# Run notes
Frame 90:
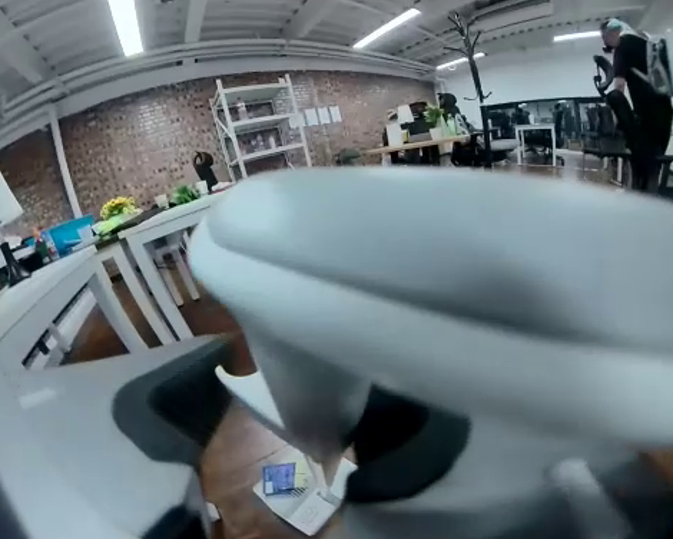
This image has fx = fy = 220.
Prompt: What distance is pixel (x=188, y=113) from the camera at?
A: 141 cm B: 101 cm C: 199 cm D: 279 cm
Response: C

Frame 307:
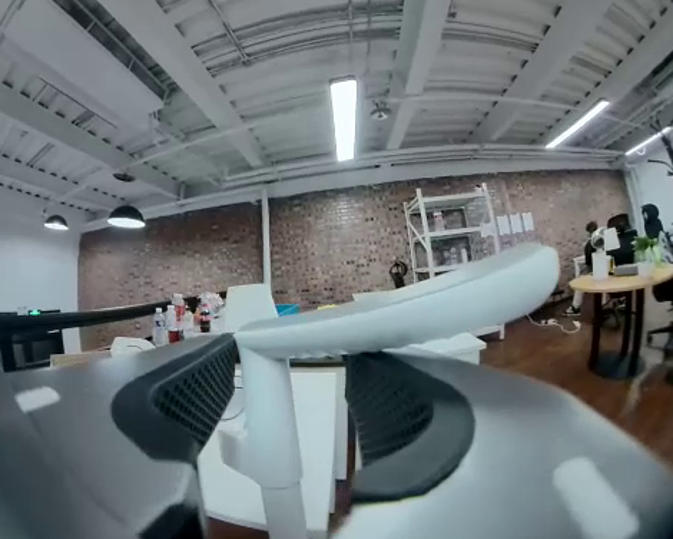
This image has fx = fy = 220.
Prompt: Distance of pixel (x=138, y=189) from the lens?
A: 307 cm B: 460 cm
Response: A

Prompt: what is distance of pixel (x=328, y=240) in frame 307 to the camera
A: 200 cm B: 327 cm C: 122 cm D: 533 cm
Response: B

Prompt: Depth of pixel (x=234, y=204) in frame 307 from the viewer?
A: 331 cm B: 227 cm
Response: A

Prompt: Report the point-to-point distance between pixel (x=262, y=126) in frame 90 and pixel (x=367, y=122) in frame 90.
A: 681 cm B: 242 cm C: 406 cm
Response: B

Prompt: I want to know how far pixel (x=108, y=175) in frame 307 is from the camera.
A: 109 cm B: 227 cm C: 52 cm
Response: B

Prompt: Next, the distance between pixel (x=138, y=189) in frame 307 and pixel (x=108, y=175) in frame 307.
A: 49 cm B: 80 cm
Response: B

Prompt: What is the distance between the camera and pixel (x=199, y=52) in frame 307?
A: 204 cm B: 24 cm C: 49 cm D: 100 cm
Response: D

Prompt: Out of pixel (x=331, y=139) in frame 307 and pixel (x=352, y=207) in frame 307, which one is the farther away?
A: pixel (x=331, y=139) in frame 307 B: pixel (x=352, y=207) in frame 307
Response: B

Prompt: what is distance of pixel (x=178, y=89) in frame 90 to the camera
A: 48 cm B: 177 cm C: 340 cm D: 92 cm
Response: B

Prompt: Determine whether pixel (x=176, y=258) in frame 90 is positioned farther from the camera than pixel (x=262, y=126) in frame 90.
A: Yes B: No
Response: B

